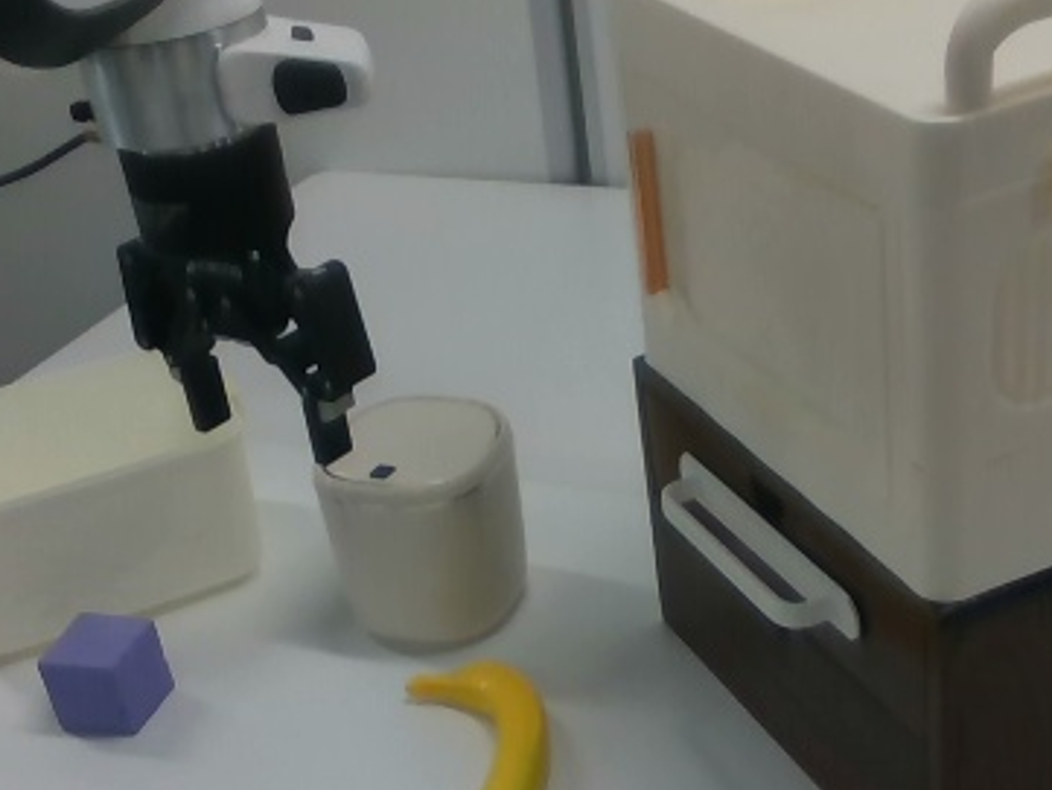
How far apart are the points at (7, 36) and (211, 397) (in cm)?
27.2
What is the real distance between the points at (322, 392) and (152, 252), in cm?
10.3
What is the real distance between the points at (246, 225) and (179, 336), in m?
0.09
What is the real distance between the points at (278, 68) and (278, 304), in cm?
11.2
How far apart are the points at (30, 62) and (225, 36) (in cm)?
10.3
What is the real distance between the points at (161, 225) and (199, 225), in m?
0.02
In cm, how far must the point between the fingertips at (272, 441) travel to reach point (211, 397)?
4.6
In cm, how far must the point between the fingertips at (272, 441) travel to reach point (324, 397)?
6.9
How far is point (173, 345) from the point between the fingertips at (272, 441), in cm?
7.0
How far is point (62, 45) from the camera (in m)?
0.71
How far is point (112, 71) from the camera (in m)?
0.78
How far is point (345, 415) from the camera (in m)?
0.88
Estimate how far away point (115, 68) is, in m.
0.78
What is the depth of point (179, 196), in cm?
81.4
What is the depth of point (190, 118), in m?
0.79
